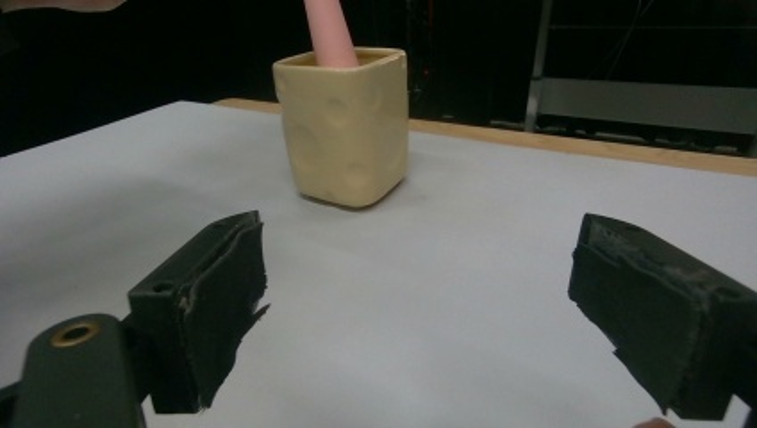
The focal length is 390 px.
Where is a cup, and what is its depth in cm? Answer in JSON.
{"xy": [343, 102], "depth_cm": 26.2}
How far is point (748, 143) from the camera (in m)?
1.38
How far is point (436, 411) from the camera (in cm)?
16.8
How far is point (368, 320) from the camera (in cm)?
21.4
